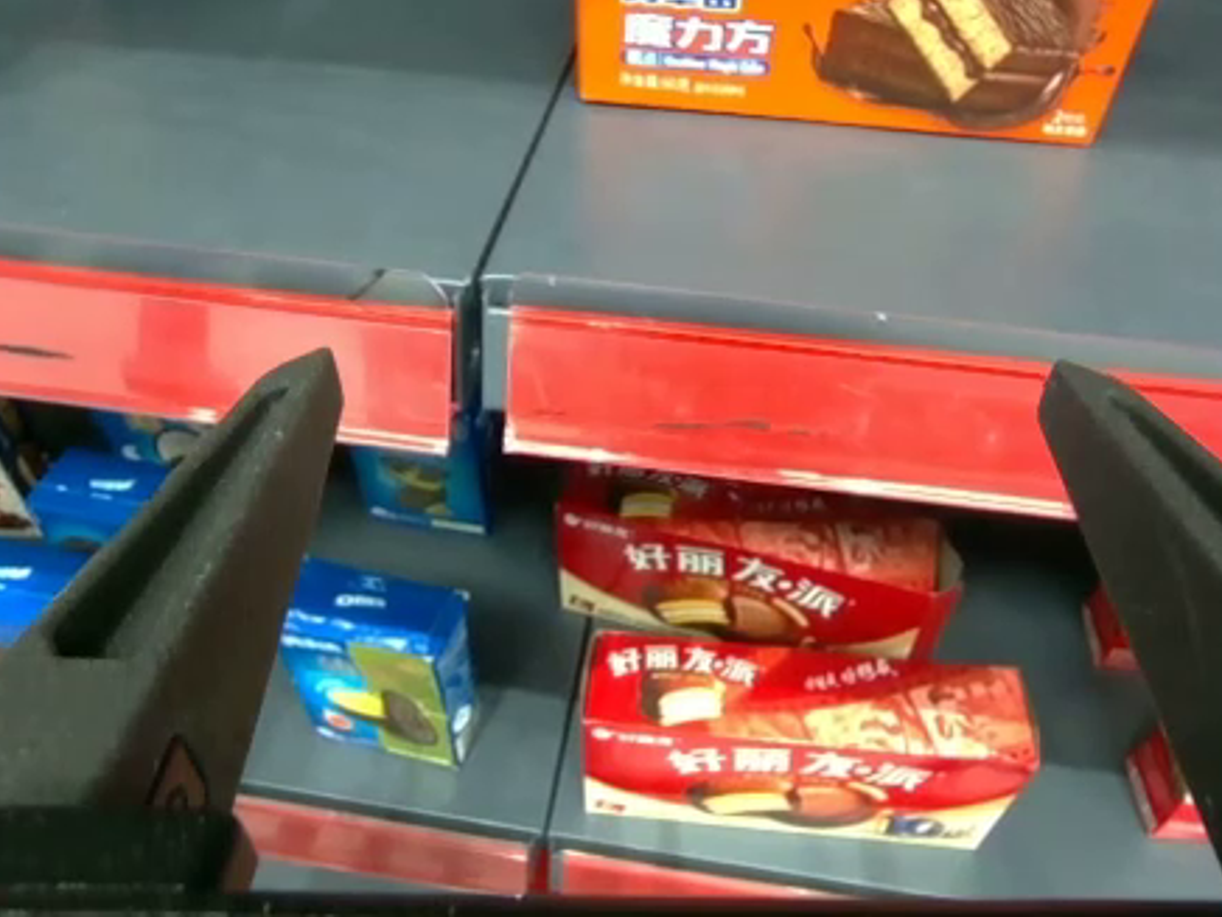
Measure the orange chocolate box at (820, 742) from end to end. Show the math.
True size ≈ 21.3 cm
Opposite edges: (584, 721), (1039, 763)
Size in pixels = √((1039 - 584)² + (763 - 721)²) = 457 px
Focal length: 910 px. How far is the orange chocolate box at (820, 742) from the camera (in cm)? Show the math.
Distance from the camera = focal length × true size / size in pixels = 910 × 21.3 / 457 = 42.4 cm
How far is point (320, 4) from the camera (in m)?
0.338
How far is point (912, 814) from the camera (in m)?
0.460
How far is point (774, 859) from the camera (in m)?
0.479
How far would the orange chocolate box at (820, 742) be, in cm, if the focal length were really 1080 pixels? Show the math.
Distance from the camera = focal length × true size / size in pixels = 1080 × 21.3 / 457 = 50.3 cm
